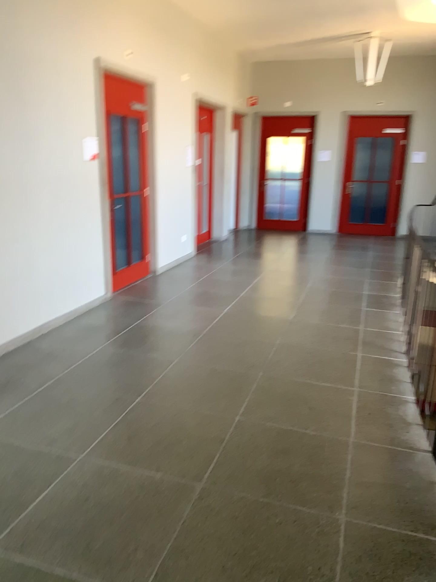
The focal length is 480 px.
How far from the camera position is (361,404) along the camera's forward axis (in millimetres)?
3184

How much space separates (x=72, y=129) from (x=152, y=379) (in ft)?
7.92

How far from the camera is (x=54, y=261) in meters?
4.41

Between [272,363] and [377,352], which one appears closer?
[272,363]

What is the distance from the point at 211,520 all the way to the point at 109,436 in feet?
2.84

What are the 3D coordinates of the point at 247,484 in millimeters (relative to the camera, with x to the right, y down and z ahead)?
(152, 994, 2414)

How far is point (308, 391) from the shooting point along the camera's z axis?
3365mm

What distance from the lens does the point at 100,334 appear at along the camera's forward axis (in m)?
4.37

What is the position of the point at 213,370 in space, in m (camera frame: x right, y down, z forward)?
(-0.03, 0.65, 3.67)

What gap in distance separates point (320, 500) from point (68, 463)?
50.7 inches

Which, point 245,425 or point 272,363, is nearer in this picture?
point 245,425

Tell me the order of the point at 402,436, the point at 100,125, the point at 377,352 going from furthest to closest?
the point at 100,125 → the point at 377,352 → the point at 402,436

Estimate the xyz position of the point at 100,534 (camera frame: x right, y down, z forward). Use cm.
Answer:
(-50, 106, 207)

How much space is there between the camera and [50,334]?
4.33 metres

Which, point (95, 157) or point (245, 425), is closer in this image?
point (245, 425)

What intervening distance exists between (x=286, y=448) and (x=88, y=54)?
12.6 feet

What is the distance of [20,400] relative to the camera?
315 cm

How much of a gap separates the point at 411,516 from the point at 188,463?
3.61 ft

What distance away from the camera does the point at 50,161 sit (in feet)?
13.7

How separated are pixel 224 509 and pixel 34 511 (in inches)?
34.0

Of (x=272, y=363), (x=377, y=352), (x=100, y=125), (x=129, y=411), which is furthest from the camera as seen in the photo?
(x=100, y=125)

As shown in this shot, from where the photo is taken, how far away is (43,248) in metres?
4.25

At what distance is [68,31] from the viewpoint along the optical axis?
13.7 feet
